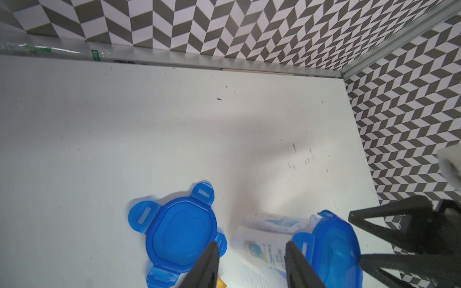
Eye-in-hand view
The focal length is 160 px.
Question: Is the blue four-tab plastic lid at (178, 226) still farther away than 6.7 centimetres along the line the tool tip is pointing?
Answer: yes

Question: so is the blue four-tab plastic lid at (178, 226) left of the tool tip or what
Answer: yes

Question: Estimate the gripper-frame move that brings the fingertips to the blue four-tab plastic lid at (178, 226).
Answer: 8.8 centimetres left; 8.8 centimetres down; 8.7 centimetres forward

